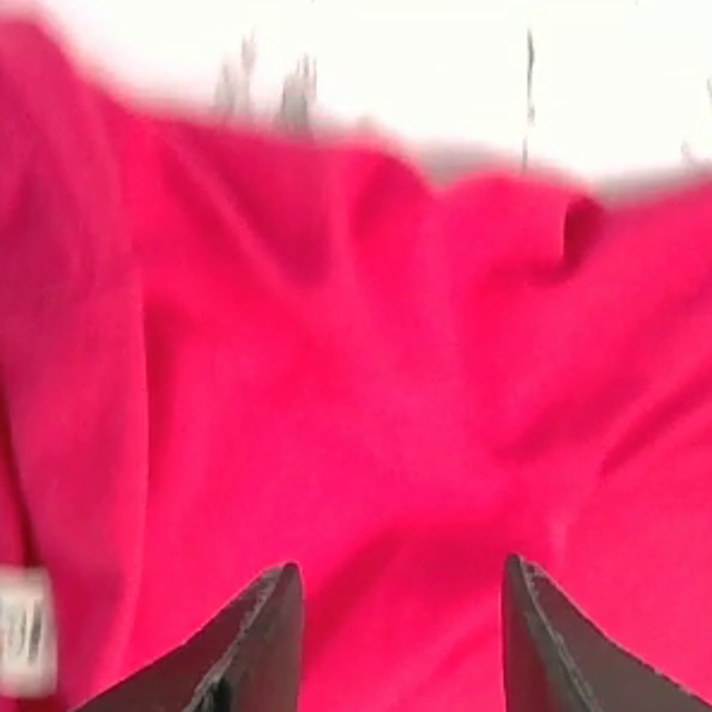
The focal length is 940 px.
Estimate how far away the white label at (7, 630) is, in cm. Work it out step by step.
Physical size ≈ 3.0 cm
Edges: (7, 566), (7, 694)
Size in the image = 694 − 566 = 128 px
Depth = focal length × physical size / size in the image = 940 × 3.0 / 128 = 22.0 cm
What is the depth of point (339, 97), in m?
0.232
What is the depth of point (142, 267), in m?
0.205
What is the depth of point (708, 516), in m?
0.360
